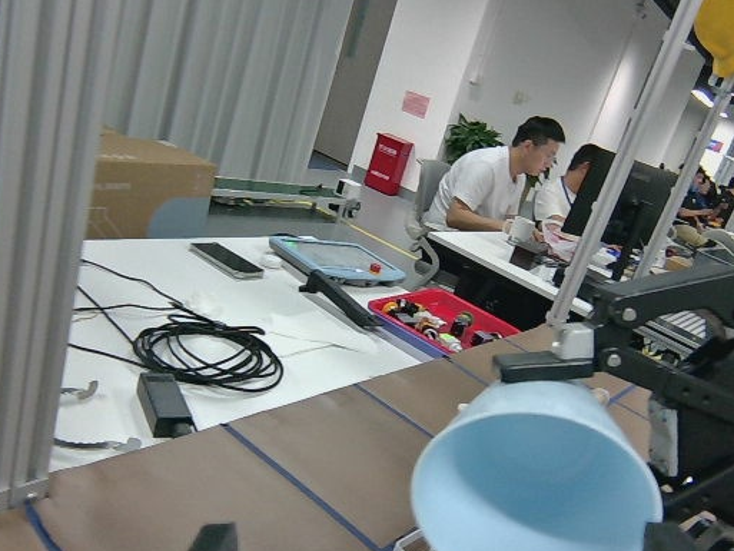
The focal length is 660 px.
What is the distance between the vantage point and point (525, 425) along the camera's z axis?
281 millimetres

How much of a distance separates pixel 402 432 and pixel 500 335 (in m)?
0.63

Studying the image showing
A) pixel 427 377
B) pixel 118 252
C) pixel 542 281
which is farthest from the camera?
pixel 542 281

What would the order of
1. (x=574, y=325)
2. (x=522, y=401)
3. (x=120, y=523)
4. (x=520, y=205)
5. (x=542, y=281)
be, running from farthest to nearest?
(x=520, y=205)
(x=542, y=281)
(x=120, y=523)
(x=574, y=325)
(x=522, y=401)

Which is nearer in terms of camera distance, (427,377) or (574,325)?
(574,325)

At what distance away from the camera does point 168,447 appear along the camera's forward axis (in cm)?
68.3

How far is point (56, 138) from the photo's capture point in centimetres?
44.4

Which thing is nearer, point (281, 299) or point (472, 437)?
point (472, 437)

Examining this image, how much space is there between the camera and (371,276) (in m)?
1.53

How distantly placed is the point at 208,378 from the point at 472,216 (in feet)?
6.35

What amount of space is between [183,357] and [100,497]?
0.42 meters

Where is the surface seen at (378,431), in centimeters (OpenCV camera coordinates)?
(1.5, 19.8, 83.7)

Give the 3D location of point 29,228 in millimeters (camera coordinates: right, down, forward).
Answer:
(-226, -31, 455)

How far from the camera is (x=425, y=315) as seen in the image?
55.31 inches

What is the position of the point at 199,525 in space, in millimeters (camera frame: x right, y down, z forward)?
(-150, 225, 595)

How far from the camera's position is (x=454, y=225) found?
2782 mm

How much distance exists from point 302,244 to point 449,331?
1.428 ft

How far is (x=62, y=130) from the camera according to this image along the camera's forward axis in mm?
446

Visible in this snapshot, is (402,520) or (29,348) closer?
(29,348)

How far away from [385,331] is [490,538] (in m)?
1.05

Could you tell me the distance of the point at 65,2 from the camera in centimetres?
41.3

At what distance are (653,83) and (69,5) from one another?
3.790 feet

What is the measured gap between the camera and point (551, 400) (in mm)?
239
